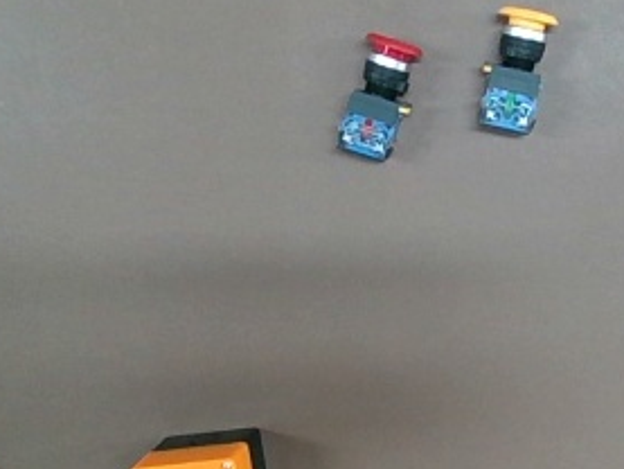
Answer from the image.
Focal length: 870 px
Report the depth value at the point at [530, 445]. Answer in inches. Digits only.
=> 23.6
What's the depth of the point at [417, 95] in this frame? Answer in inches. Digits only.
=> 23.1
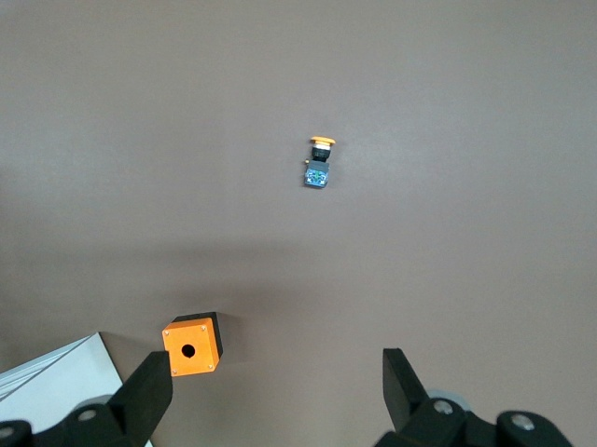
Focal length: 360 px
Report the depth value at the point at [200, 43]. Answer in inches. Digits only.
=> 22.6
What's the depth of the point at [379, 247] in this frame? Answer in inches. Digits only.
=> 23.9
